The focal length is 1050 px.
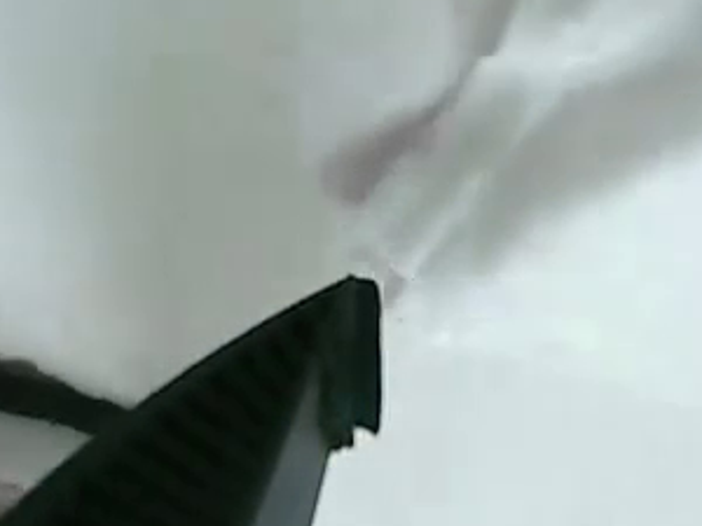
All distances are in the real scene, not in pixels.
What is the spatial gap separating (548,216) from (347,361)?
0.314 ft

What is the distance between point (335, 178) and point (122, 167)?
43 millimetres

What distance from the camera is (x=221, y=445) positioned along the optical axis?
10.4cm

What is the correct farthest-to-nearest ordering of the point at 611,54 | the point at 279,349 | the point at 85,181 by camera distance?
the point at 85,181 → the point at 611,54 → the point at 279,349

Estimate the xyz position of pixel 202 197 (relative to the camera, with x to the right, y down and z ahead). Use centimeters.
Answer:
(-3.0, -1.3, 21.7)

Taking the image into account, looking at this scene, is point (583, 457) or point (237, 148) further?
point (583, 457)

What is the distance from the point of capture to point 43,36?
20.1 centimetres

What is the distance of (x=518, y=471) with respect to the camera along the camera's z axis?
9.76 inches

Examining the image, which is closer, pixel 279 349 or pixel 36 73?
pixel 279 349

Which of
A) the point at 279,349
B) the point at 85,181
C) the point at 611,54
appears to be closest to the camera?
the point at 279,349

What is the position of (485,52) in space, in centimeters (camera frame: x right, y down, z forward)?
(2.5, -3.9, 19.1)

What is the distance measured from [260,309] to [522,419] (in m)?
0.064

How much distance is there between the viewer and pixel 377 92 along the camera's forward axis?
0.652ft

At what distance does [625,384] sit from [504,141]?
0.216 feet

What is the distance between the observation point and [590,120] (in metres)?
0.196

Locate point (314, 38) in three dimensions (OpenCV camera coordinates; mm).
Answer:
(-7, -42, 194)

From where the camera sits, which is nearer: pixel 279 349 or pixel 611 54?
pixel 279 349

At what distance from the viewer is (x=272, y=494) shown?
0.100 meters

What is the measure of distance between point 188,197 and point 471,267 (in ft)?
0.196

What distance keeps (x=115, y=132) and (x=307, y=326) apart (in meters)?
0.102

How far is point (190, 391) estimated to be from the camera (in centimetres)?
11.2

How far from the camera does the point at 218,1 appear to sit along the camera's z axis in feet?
0.631

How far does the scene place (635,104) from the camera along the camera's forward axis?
193mm
